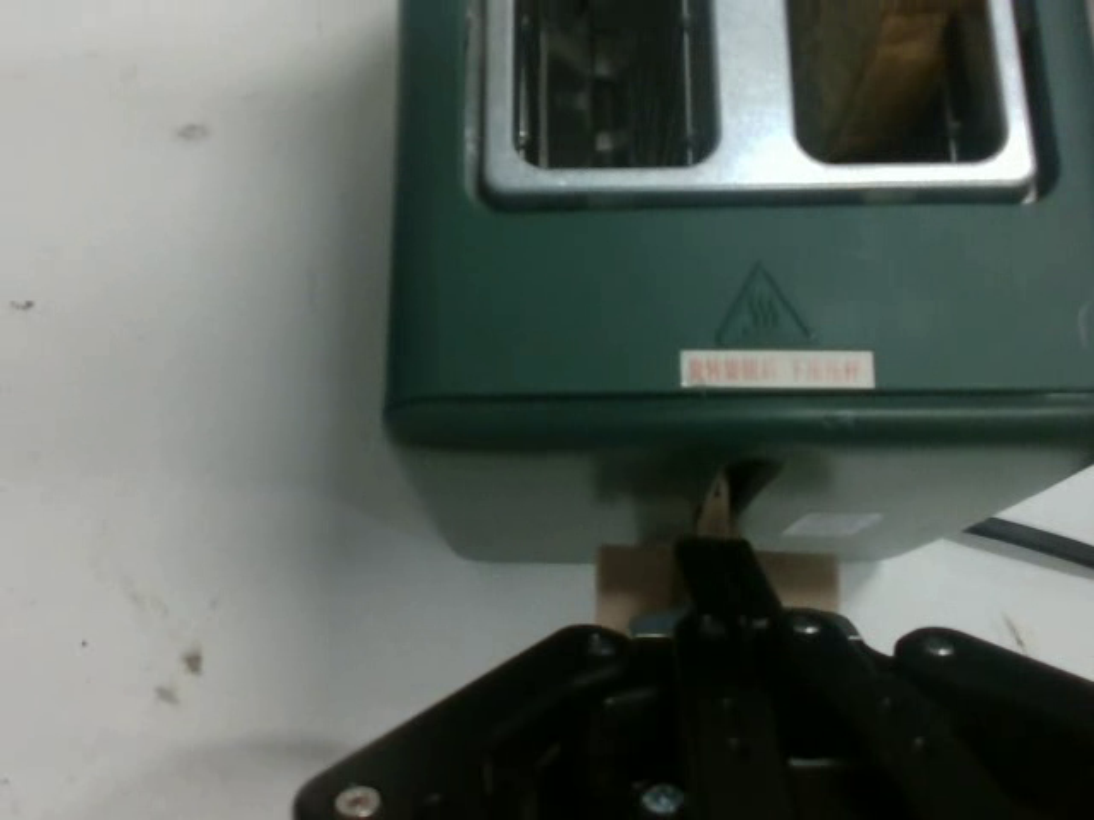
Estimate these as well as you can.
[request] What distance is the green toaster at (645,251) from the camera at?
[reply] About 16.8 centimetres
